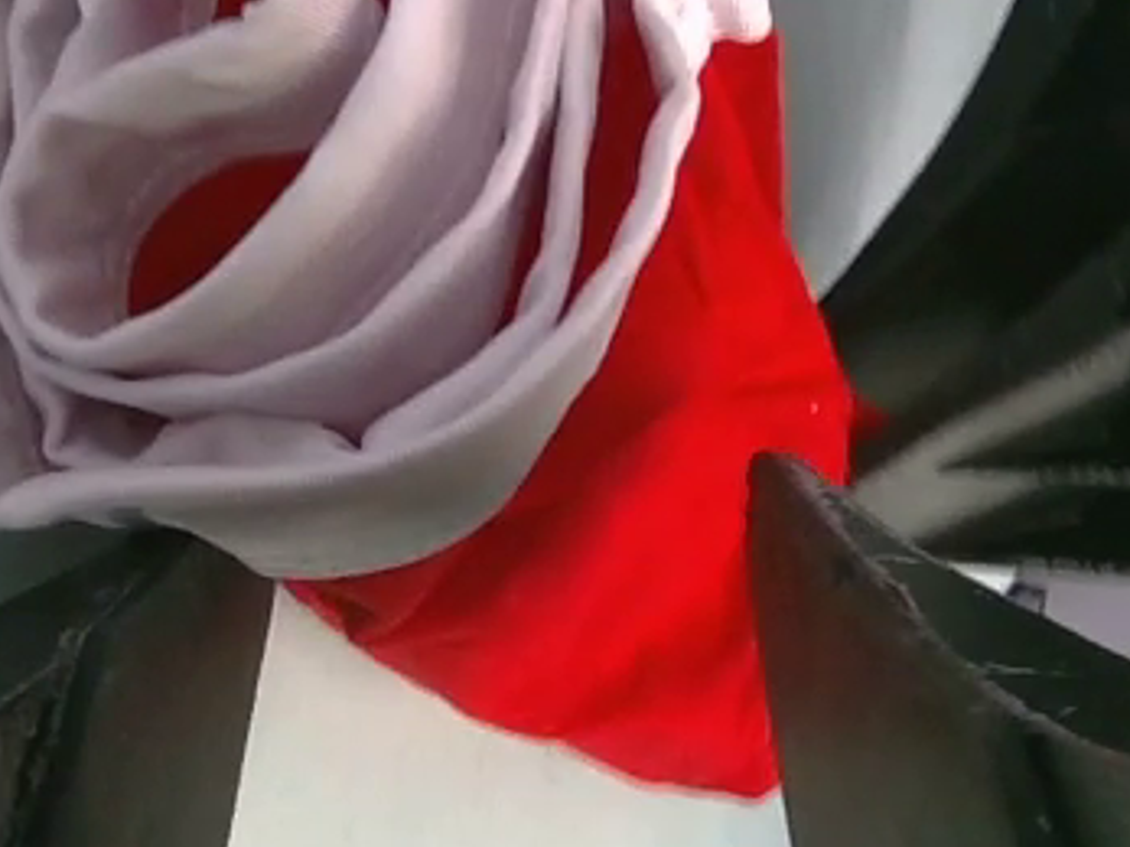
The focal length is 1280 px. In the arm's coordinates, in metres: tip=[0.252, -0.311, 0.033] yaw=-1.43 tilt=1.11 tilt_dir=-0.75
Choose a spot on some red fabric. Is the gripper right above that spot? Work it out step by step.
Red fabric: pixel (587, 623)
Spot straight below the gripper: (500, 490)
Offset right in the image ≈ 0.004 m
Offset up in the image ≈ -0.016 m
Image right, in the arm's axes = (cos(yaw), sin(yaw)) = (cos(-1.43), sin(-1.43)) = (0.140, -0.990)
Image up, in the arm's axes = (-sin(yaw), cos(yaw)) = (0.990, 0.140)
Move = offset right × image right + offset up × image up = 0.004 × (0.140, -0.990) + (-0.016) × (0.990, 0.140) = (-0.015, -0.006) m
Goal = tip + move = (0.252, -0.311) + (-0.015, -0.006) = (0.237, -0.317) m
Length of the move = √((-0.015)² + (-0.006)²) = 0.016 m
Lined up (within 0.02 m)? 0.016 < 0.02, so yes
